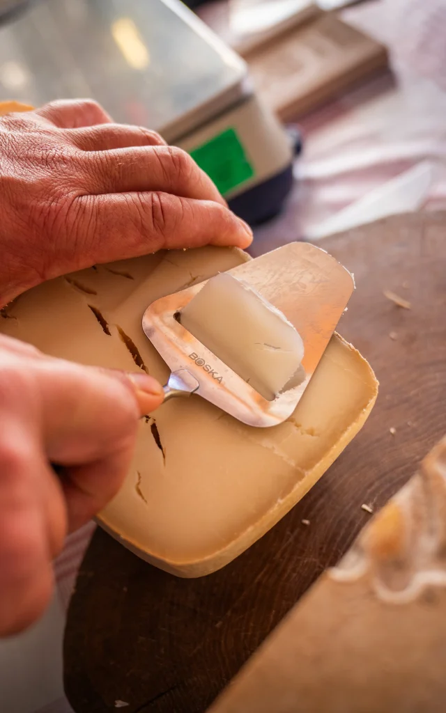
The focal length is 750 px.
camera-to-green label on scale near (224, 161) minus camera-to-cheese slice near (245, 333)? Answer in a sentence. Depth-wise, the green label on scale near (224, 161) exceeds the cheese slice near (245, 333) by 19.6 cm.
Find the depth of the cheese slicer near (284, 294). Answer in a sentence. The cheese slicer near (284, 294) sits 35.3 cm from the camera.
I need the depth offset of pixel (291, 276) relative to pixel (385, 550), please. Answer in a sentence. Taking pixel (385, 550) as the reference, pixel (291, 276) is farther away by 11.0 cm.
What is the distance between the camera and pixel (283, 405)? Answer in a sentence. Relative to the camera, pixel (283, 405) sits at a depth of 32.6 cm.
